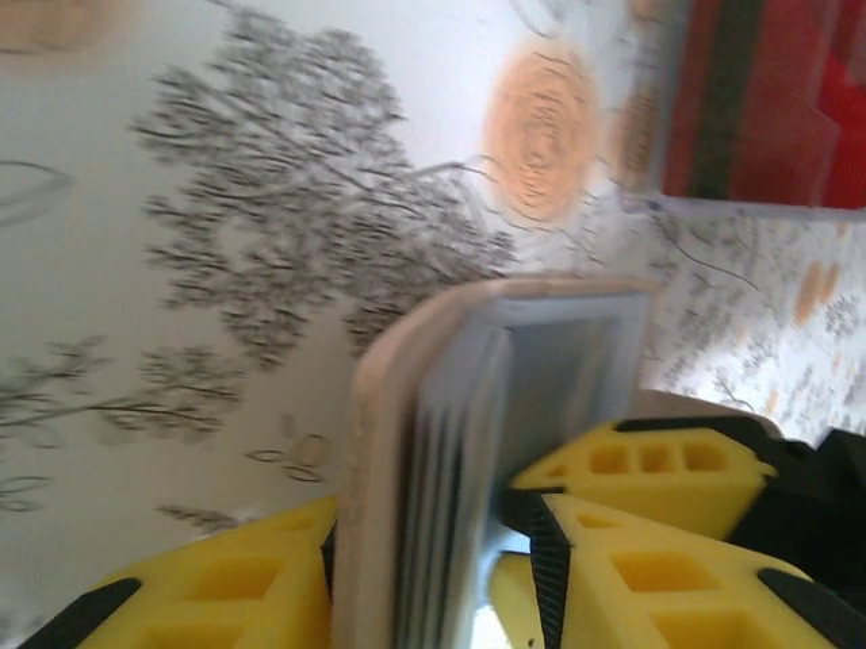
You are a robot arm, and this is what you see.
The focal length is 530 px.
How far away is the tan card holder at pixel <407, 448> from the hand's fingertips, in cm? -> 1.4
